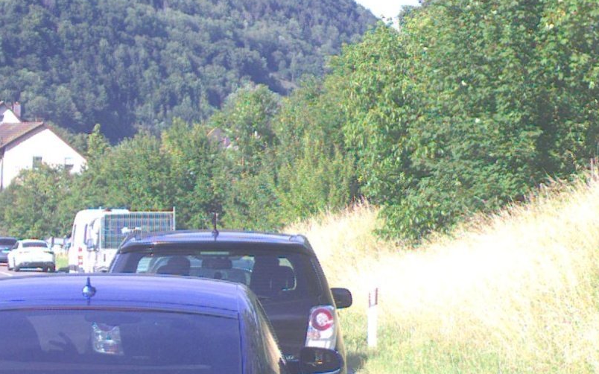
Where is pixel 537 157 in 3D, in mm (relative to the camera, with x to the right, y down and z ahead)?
(5380, -656, 57662)

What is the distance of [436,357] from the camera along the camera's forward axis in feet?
99.4

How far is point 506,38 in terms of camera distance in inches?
2248

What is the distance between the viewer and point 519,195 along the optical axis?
56617mm

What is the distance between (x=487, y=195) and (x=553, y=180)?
177 cm

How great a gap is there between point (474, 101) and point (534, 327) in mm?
27160

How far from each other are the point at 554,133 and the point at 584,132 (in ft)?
4.49

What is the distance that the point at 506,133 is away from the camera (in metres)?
56.7

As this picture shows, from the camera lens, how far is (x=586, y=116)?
5737 centimetres

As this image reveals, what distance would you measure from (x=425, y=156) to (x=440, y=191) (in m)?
1.21

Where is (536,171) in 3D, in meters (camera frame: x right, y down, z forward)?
(5.32, -0.33, 57.23)

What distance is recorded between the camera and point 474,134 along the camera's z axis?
58.5 m

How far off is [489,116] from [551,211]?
734 cm

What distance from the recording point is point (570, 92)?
2228 inches

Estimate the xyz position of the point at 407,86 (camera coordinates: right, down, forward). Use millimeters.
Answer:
(2698, -2475, 63426)

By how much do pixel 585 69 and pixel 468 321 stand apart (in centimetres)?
2565

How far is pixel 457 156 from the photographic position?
64.6m

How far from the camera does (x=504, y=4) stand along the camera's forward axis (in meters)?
57.5
